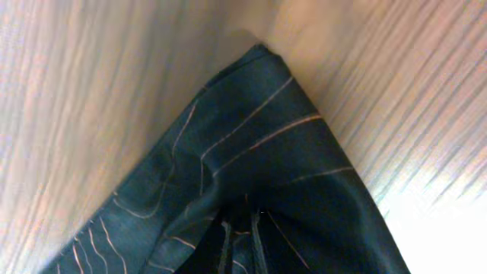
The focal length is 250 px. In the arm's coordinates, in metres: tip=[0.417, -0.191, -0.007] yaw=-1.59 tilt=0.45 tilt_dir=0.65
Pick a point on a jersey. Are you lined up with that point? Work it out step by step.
Jersey: pixel (258, 152)
Going straight down, the gripper lands at: (241, 225)
Error right in the picture ≈ 0.006 m
Error up in the picture ≈ 0.028 m
Picture right, in the arm's axes = (cos(yaw), sin(yaw)) = (cos(-1.59), sin(-1.59)) = (-0.019, -1.000)
Picture up, in the arm's axes = (-sin(yaw), cos(yaw)) = (1.000, -0.019)
Move = error right × picture right + error up × picture up = 0.006 × (-0.019, -1.000) + 0.028 × (1.000, -0.019) = (0.028, -0.007) m
Goal = tip + move = (0.417, -0.191) + (0.028, -0.007) = (0.445, -0.198) m
Distance to move = √(0.028² + (-0.007)²) = 0.029 m
Lined up (within 0.02 m)? 0.029 ≥ 0.02, so no
